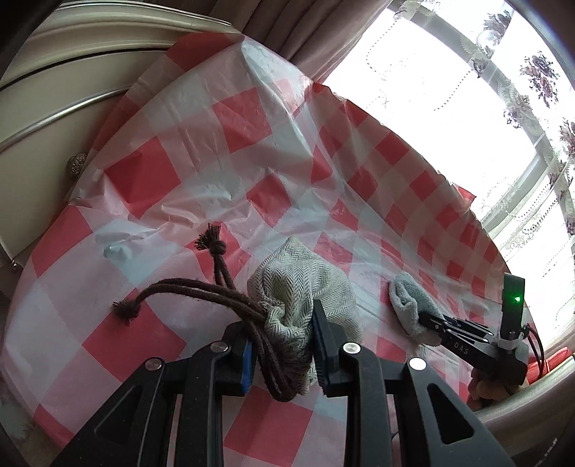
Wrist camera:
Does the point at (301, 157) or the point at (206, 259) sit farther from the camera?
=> the point at (301, 157)
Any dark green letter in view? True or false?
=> false
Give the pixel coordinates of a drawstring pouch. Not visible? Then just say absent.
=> (302, 287)
